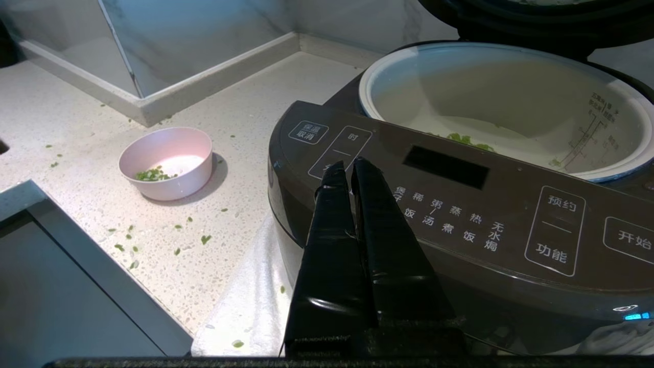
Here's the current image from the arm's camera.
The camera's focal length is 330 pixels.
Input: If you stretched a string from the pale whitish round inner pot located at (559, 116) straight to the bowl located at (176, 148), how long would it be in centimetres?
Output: 49.6
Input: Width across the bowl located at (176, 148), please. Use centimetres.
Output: 11.9
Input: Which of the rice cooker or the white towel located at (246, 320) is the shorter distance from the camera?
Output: white towel
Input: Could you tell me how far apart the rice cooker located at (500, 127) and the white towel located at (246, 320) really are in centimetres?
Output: 36.6
